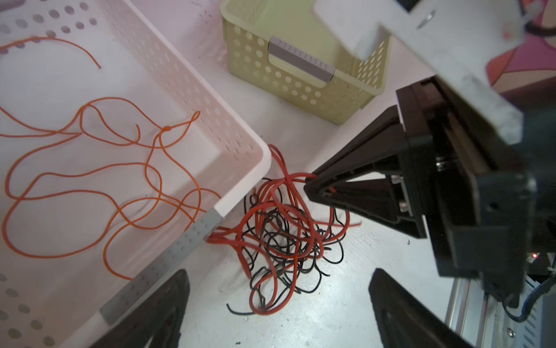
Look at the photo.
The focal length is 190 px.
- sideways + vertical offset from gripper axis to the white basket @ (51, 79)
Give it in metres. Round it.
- 0.25 metres left, 0.08 metres up.
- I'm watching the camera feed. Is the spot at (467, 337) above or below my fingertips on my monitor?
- Below.
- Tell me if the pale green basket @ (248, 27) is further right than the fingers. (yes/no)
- No.
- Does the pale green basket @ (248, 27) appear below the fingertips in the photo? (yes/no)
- No.
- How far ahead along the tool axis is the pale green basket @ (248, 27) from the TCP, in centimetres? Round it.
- 20 centimetres.
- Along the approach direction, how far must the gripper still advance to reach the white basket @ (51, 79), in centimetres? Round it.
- 18 centimetres.
